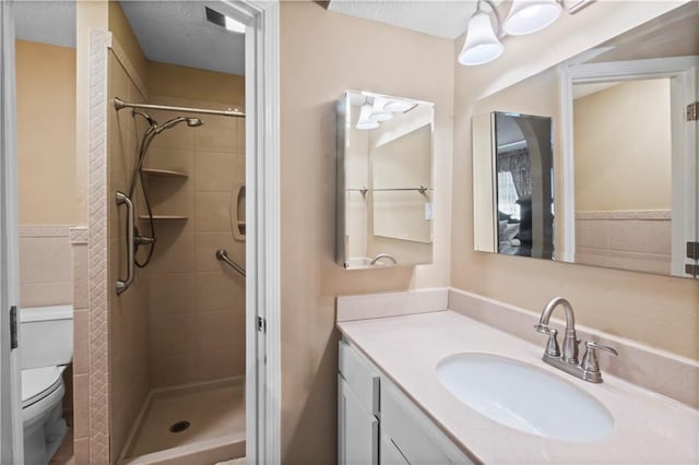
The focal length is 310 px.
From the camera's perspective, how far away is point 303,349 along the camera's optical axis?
1.28 meters

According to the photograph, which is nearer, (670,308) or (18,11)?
(670,308)

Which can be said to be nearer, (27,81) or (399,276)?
(399,276)

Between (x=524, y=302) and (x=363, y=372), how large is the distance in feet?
2.11

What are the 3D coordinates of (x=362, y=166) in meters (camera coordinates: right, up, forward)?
(0.05, 0.27, 1.25)

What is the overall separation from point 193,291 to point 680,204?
251 centimetres

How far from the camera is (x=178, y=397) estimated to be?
2.19 m

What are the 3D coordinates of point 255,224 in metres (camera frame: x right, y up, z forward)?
(-0.38, 0.03, 1.26)

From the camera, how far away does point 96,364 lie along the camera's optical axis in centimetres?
143

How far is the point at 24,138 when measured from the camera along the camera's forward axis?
5.81 ft

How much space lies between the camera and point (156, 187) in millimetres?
2148

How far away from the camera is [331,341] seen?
4.31 feet

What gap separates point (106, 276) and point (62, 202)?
2.60ft

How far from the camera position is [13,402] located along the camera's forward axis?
28.2 inches

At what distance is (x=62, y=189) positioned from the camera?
1839 millimetres

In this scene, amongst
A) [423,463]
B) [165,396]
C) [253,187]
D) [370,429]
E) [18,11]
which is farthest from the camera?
[165,396]

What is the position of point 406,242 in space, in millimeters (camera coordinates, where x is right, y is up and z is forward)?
(251, -45, 1361)

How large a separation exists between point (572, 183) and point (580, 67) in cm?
35

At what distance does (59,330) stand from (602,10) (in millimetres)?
2663

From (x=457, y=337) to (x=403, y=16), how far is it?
132 centimetres

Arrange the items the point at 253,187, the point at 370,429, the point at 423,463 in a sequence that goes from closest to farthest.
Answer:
the point at 423,463
the point at 370,429
the point at 253,187

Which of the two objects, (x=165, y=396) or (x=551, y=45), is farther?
(x=165, y=396)

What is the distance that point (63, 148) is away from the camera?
72.2 inches
